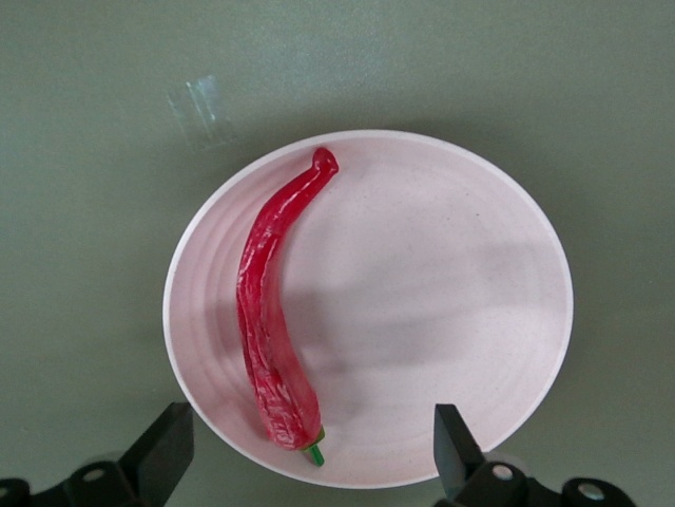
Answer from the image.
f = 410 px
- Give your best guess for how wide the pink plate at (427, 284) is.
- about 192 mm
